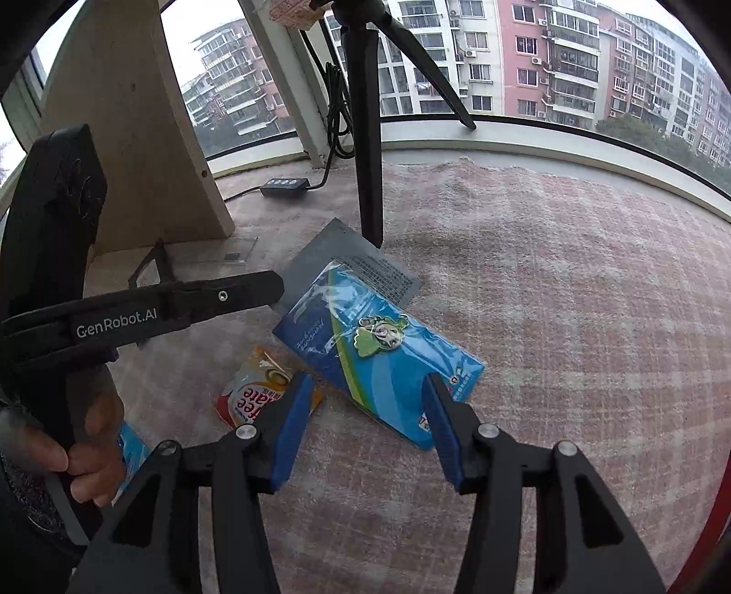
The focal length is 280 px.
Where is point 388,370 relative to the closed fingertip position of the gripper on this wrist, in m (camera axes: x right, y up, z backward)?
(0.010, 0.003, -0.010)

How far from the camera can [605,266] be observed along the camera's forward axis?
149 mm

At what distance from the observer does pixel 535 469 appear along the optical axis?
0.180 feet

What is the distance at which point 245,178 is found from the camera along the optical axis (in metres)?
0.328

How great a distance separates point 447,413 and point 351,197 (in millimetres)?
212

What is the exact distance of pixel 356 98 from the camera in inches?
5.36

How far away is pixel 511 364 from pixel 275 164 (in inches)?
13.58

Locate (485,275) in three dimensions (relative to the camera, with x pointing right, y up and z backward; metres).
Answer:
(0.077, 0.019, -0.171)

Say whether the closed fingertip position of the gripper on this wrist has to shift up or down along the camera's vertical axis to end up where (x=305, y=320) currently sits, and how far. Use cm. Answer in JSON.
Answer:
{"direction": "up", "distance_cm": 2.8}

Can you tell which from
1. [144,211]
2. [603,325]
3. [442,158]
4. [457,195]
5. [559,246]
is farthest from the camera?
[144,211]

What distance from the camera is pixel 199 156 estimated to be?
20.4 cm

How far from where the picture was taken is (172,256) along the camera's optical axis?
0.285 metres

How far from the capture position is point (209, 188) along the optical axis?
0.226 meters

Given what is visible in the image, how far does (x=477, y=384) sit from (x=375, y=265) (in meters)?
0.092

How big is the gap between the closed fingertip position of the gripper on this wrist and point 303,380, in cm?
3.3

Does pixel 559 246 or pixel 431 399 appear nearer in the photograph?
pixel 431 399

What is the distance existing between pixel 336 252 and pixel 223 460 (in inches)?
5.20

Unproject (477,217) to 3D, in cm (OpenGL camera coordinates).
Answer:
(8.5, 6.6, -19.6)

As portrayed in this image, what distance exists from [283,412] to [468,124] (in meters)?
0.293

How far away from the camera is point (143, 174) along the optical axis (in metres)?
0.219

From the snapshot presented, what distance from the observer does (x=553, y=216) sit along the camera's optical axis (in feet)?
0.596

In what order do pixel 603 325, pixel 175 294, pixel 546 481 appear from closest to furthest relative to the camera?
pixel 546 481
pixel 175 294
pixel 603 325

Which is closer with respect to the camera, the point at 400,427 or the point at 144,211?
the point at 400,427

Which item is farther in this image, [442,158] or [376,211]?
[442,158]

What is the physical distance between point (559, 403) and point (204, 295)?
18.3 cm

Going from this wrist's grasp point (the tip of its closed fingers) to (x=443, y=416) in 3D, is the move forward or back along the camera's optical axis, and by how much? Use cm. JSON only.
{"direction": "back", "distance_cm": 4.5}

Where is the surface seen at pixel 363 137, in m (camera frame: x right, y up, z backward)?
(-0.002, 0.102, -0.151)
